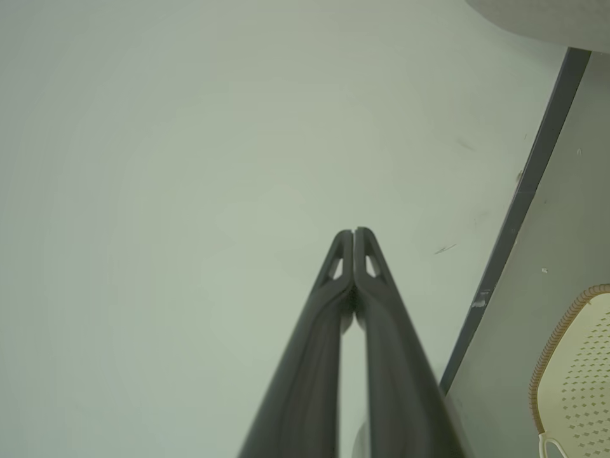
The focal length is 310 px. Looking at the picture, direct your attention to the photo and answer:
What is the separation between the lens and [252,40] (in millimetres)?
441

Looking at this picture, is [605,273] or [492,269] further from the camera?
[492,269]

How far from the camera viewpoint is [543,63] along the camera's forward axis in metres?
0.470

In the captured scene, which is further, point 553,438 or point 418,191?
point 418,191

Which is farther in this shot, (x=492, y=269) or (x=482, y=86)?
(x=492, y=269)

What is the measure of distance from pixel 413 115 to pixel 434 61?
0.288ft

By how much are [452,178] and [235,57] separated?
1.465 ft

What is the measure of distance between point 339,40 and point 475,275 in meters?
0.654

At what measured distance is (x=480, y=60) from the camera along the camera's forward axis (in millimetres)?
466

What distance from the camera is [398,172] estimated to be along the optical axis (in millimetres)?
586

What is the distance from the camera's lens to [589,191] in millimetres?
448

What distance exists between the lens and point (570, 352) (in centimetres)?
40.9

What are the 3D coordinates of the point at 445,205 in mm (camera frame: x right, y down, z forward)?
(298, -50, 636)

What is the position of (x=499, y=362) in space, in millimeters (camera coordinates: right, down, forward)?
(474, 325, 710)

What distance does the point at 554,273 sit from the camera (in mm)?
529

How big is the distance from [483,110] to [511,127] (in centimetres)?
7.6

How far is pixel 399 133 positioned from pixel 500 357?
591 millimetres

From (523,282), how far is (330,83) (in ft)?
1.837

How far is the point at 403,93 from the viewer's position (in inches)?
19.47

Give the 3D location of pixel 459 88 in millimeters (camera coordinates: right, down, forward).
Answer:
(258, -235, 493)

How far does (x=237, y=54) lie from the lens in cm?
45.1
